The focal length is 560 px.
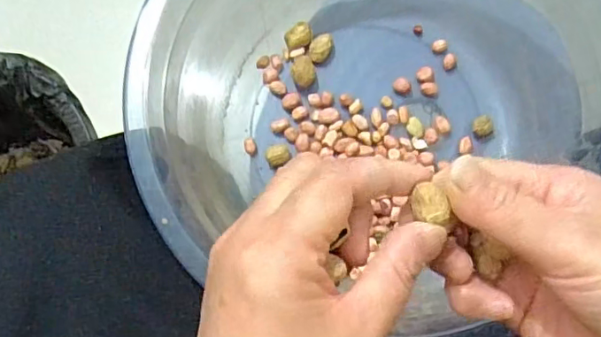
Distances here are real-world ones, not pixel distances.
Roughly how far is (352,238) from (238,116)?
0.857 feet

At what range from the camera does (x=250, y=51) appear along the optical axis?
0.452 m

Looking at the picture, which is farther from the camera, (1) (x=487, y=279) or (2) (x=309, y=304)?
(1) (x=487, y=279)

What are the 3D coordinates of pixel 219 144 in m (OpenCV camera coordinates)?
(-0.064, -0.019, 0.437)

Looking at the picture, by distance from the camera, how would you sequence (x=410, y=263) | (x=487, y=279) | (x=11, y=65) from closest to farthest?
1. (x=410, y=263)
2. (x=487, y=279)
3. (x=11, y=65)

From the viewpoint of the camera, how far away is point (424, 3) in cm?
45.0

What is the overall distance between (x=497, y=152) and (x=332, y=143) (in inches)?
5.10

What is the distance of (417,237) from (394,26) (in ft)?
1.006

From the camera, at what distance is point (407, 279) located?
192 mm

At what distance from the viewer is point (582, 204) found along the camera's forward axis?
19.9cm

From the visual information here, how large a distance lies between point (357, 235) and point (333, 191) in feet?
0.092

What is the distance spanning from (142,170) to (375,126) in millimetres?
192

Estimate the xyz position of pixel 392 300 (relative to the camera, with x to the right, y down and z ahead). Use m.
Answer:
(0.031, 0.045, 0.190)

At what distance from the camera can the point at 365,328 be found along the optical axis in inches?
7.24

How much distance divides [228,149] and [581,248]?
30.1cm

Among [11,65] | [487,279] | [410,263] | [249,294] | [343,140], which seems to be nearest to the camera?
[249,294]

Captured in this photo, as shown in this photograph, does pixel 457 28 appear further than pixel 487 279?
Yes

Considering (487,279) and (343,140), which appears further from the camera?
(343,140)

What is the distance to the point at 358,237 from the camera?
20.3 centimetres

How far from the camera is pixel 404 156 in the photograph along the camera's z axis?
43.0cm

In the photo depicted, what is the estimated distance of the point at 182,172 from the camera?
0.357 meters

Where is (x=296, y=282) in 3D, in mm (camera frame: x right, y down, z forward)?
(-1, 35, 173)

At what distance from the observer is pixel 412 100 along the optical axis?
452 millimetres
